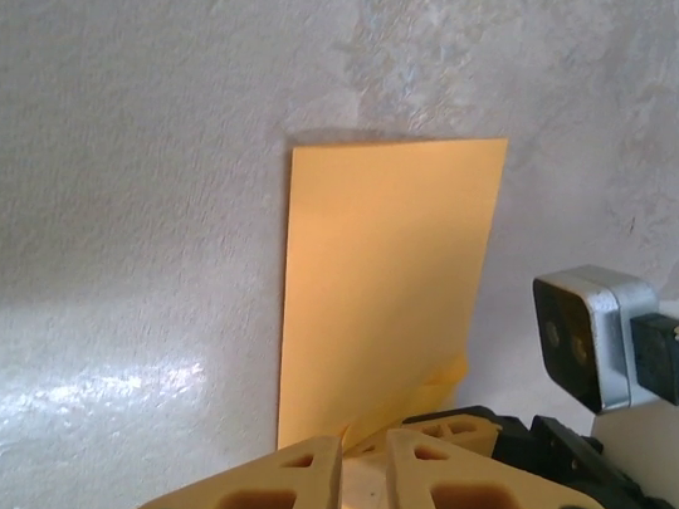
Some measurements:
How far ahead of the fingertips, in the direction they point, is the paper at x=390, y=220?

Close to 8 cm.

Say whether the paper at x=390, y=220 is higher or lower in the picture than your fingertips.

In the picture, the paper at x=390, y=220 appears higher than the fingertips.

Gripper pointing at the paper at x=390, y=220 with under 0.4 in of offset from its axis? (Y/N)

N

